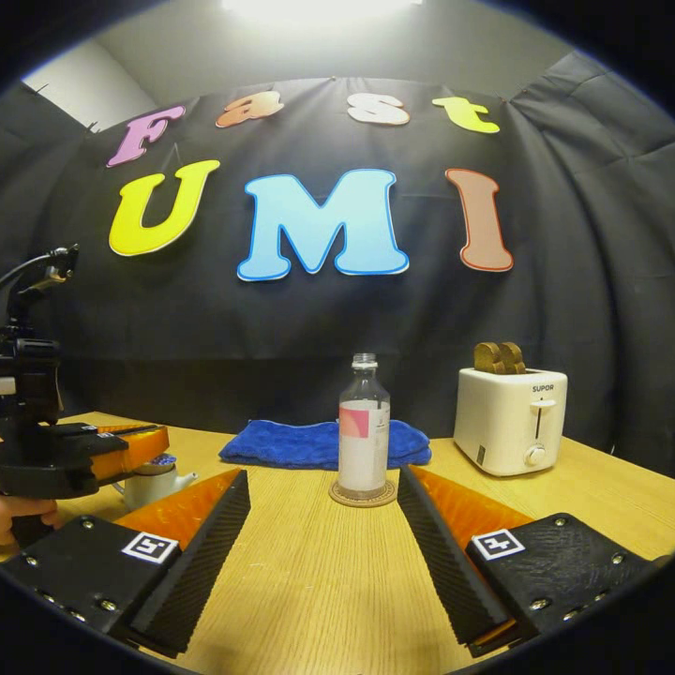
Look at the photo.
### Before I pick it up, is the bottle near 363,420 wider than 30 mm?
yes

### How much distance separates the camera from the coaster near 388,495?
Depth: 32.5 cm.

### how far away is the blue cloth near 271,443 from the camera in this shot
I'd estimate 47.8 cm.

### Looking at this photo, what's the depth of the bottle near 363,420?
It's 31.2 cm away.

